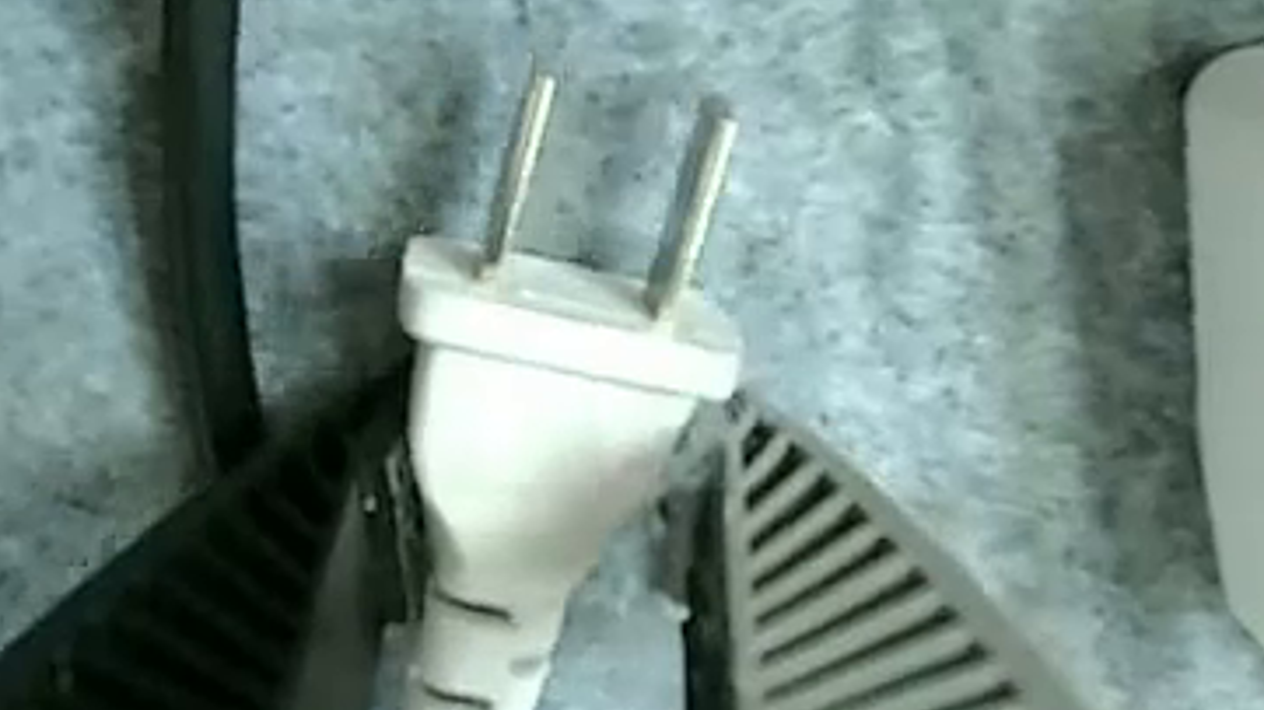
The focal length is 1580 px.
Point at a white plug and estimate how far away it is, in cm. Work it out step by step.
Position in the image: (561, 375)
Edges: (412, 432), (681, 430)
Size in pixels = sqrt((681 - 412)^2 + (432 - 430)^2) = 269 px
Real size ≈ 2.0 cm
Depth = focal length * real size / size in pixels = 1580 * 2.0 / 269 = 11.7 cm
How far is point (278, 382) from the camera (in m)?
0.138
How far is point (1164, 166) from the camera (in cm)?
13.8
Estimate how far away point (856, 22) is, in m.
0.133
